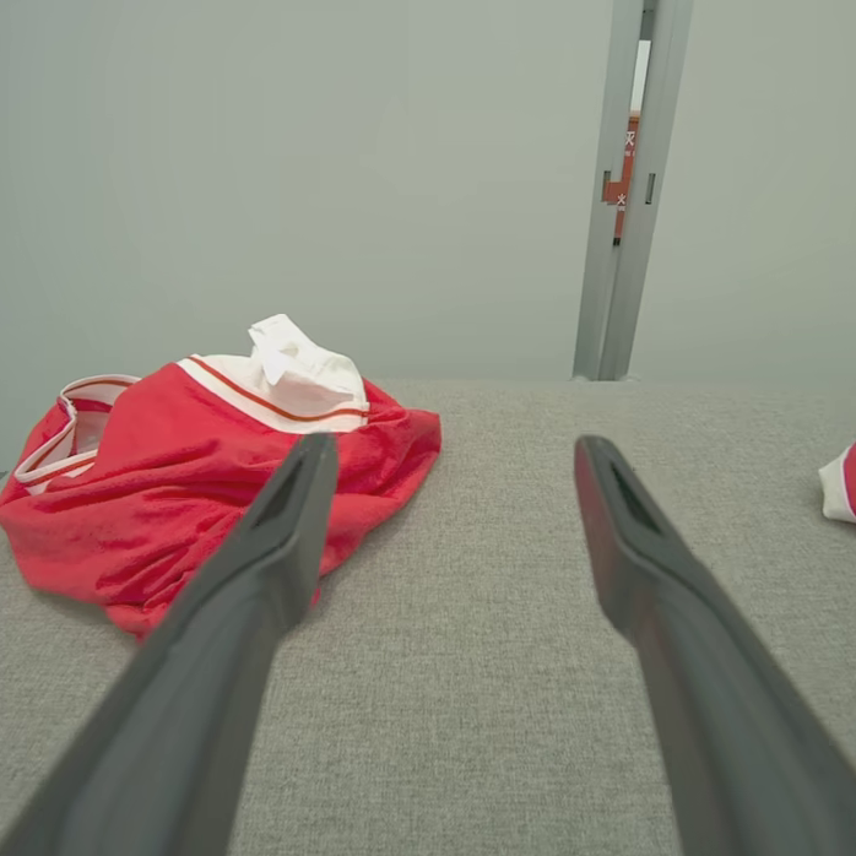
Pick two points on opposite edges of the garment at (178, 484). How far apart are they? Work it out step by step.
Real span ≈ 20.4 cm
Opposite edges: (10, 542), (402, 408)
Span in pixels = √((402 - 10)² + (542 - 408)²) = 414 px
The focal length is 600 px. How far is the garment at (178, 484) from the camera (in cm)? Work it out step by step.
Depth = focal length · real span / span in pixels = 600 · 20.4 / 414 = 29.6 cm
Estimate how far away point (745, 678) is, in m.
0.063
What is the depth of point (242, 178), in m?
0.688
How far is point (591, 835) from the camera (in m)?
0.189
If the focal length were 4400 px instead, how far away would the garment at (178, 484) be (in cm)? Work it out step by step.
Depth = focal length · real span / span in pixels = 4400 · 20.4 / 414 = 216.8 cm
